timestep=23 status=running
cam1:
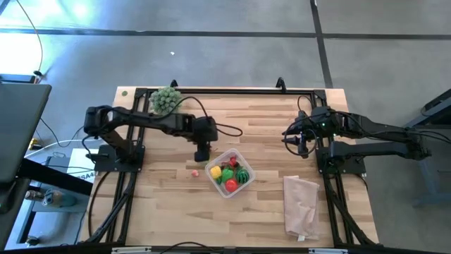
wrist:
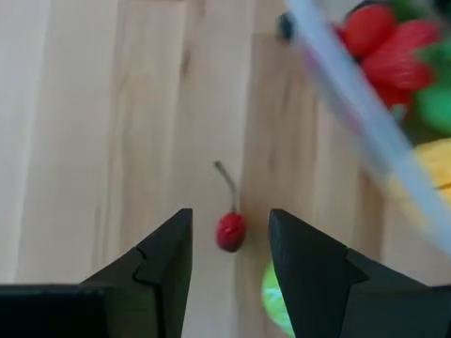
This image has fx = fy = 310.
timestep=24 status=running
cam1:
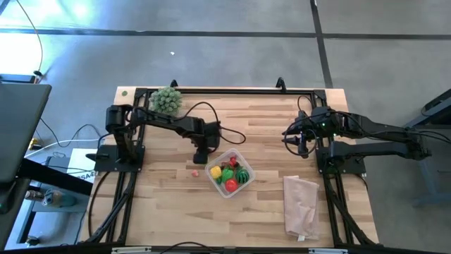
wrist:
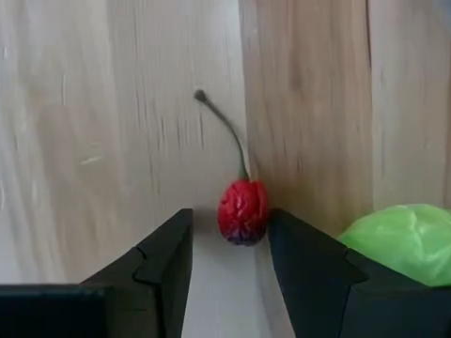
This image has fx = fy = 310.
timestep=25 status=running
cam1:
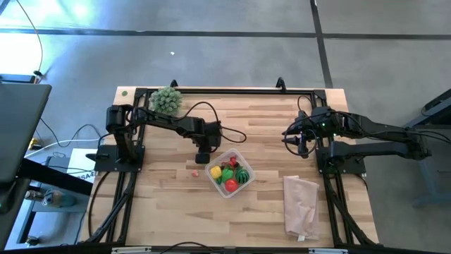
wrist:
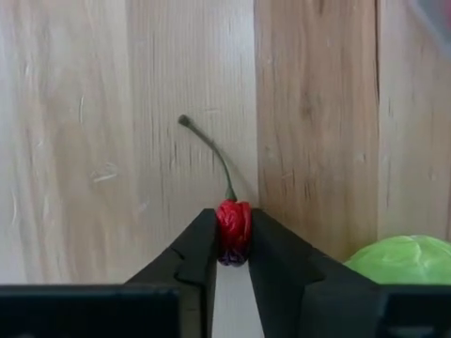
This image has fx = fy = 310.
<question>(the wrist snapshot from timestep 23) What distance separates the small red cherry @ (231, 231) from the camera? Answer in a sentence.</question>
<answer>In camera coordinates, the small red cherry @ (231, 231) has a depth of 17.5 cm.</answer>
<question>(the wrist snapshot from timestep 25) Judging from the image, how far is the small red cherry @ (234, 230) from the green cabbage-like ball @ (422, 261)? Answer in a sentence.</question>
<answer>The 3D distance between the small red cherry @ (234, 230) and the green cabbage-like ball @ (422, 261) comes to 5.9 cm.</answer>
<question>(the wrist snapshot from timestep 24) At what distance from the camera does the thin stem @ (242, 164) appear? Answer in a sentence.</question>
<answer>The image puts the thin stem @ (242, 164) at a depth of 10.9 cm.</answer>
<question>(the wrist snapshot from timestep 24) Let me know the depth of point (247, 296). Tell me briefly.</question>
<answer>Point (247, 296) appears at a camera distance of 11.8 cm.</answer>
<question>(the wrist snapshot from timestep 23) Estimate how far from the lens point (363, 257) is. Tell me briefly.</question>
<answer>Along the camera's viewing axis, point (363, 257) is 7.2 cm out.</answer>
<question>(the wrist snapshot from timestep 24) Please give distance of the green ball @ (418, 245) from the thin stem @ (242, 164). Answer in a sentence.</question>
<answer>From the green ball @ (418, 245) to the thin stem @ (242, 164) it is 6.0 cm.</answer>
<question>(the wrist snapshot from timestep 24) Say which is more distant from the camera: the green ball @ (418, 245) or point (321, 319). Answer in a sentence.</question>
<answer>Between the green ball @ (418, 245) and point (321, 319), the greater distance from the camera belongs to the green ball @ (418, 245).</answer>
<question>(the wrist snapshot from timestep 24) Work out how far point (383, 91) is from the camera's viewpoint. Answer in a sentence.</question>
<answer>The estimated depth of point (383, 91) from the camera is 10.9 cm.</answer>
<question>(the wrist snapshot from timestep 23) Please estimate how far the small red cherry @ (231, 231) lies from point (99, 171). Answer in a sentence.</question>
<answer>The Euclidean distance from the small red cherry @ (231, 231) to point (99, 171) measures 9.1 cm.</answer>
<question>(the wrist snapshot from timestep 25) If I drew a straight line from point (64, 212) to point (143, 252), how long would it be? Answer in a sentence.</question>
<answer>A string stretched from point (64, 212) to point (143, 252) would measure 3.3 cm.</answer>
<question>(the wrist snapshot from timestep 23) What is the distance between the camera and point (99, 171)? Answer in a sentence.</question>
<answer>From the look of it, point (99, 171) is 18.9 cm from the camera.</answer>
